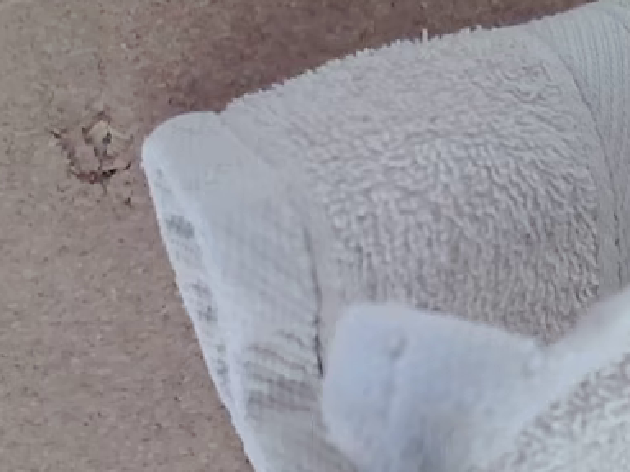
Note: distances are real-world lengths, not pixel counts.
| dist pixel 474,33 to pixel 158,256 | 7.1 centimetres |
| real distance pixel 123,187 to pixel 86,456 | 5.2 centimetres |
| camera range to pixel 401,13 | 16.5 centimetres |
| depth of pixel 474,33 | 16.0 centimetres |
